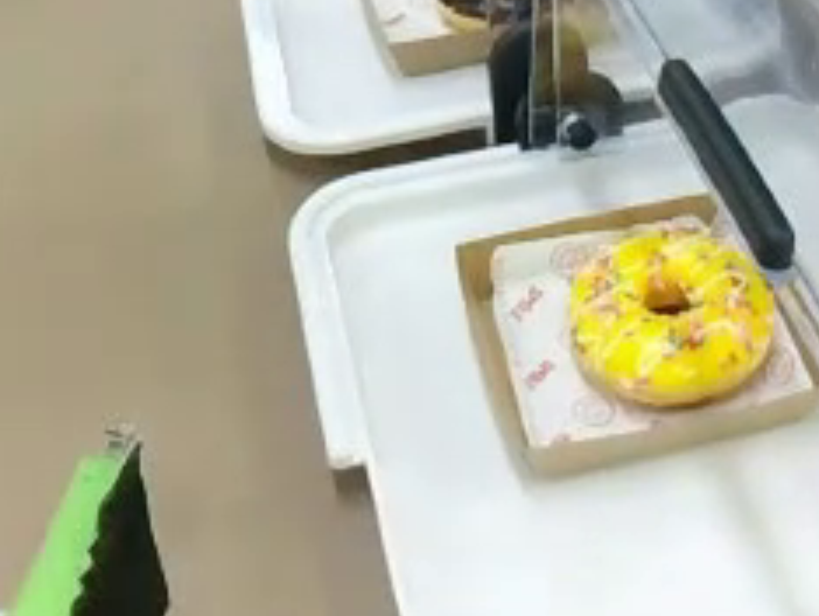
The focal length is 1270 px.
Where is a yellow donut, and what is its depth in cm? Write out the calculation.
Location: (666, 313)
Edges: (571, 334), (771, 300)
Apparent size = √((771 − 571)² + (334 − 300)²) = 203 px
Real size ≈ 9.2 cm
Depth = focal length × real size / apparent size = 1270 × 9.2 / 203 = 57.6 cm
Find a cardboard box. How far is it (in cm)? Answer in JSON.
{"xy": [589, 435], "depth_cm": 53.8}
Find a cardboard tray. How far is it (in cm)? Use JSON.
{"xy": [684, 428], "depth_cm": 52.6}
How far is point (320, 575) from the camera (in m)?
0.498
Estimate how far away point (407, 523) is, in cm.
51.2
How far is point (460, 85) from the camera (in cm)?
74.1
